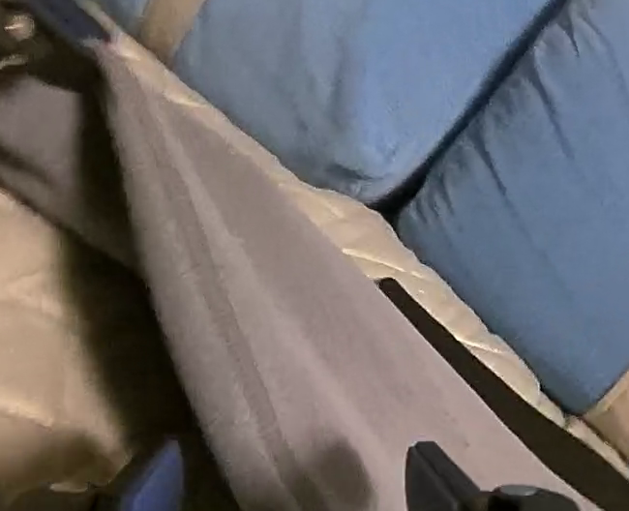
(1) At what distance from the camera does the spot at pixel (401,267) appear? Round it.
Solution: 40 centimetres.
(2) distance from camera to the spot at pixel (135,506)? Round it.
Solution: 10 centimetres.
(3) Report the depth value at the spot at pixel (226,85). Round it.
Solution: 46 centimetres.
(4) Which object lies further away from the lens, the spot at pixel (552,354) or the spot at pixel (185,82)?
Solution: The spot at pixel (185,82).
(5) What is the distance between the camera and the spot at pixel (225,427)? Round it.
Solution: 15 centimetres.
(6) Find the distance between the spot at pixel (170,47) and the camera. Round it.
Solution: 48 centimetres.
